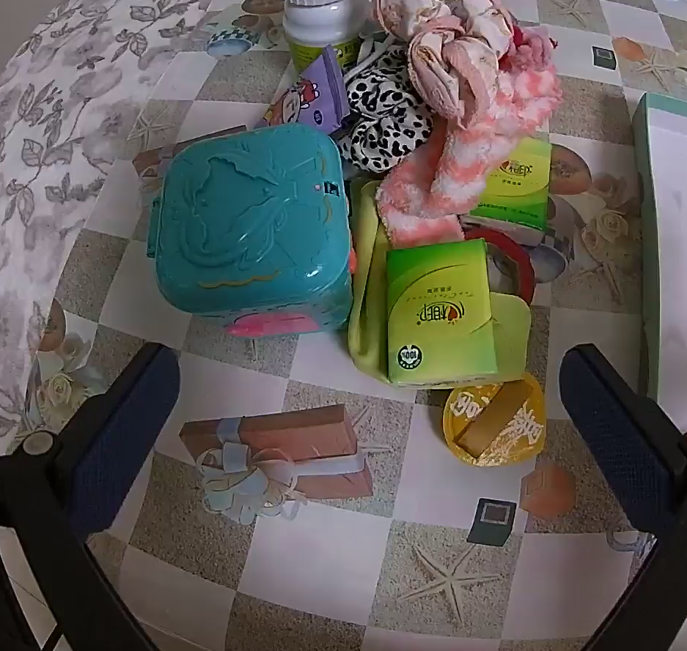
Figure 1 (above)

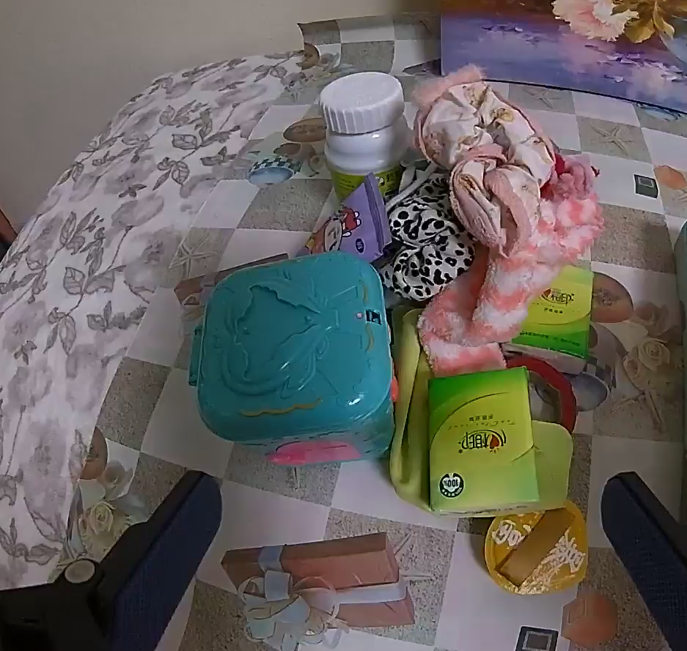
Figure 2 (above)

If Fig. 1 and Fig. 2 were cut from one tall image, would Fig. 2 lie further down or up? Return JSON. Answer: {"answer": "up"}
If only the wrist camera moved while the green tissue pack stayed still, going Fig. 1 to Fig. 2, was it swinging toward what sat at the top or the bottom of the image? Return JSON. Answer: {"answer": "the top"}
